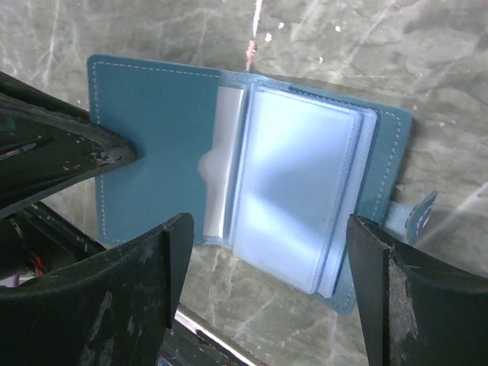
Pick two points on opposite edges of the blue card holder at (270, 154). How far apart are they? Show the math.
Actual size ≈ 9.8 cm
Edges: (233, 250), (273, 79)
Apparent size = √((273 − 233)² + (250 − 79)²) = 176 px
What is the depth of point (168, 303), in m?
0.119
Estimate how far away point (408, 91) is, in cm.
13.8
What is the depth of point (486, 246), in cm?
13.6
